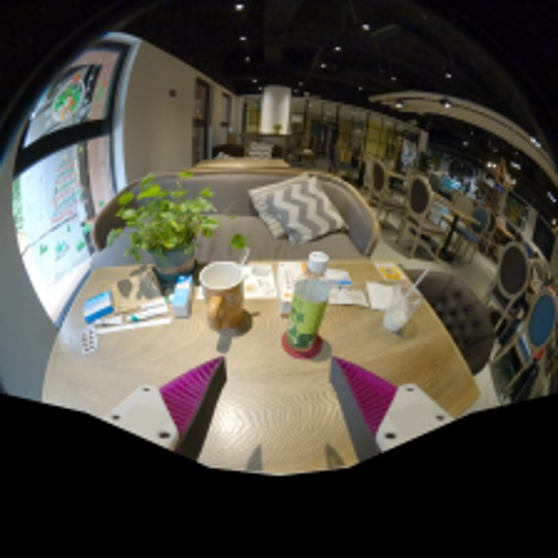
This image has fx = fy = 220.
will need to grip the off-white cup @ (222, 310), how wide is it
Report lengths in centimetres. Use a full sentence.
The real width of the off-white cup @ (222, 310) is roughly 7.4 centimetres.

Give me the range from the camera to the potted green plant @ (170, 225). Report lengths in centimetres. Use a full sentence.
The depth of the potted green plant @ (170, 225) is 45.2 centimetres.

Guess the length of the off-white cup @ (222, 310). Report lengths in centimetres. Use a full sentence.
The span of the off-white cup @ (222, 310) along its longest direction is 14.7 centimetres.

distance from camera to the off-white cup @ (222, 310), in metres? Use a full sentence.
The camera sees the off-white cup @ (222, 310) at a depth of 0.416 metres.

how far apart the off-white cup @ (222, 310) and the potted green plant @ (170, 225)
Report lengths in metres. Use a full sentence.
The distance of the off-white cup @ (222, 310) from the potted green plant @ (170, 225) is about 0.237 metres.

